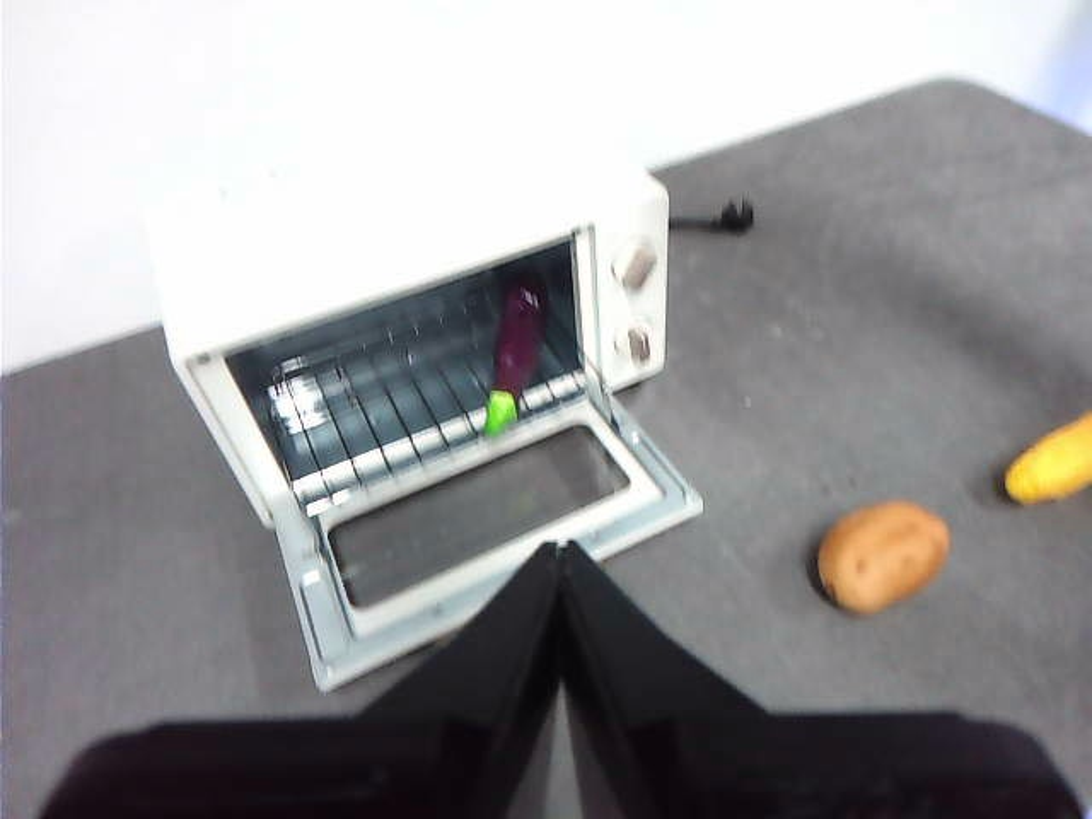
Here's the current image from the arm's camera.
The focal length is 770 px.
Width across the potato at (884, 550), please. (Unit: m)
0.063

How long would the potato at (884, 550) be if I held it up to a ruler in m?
0.094

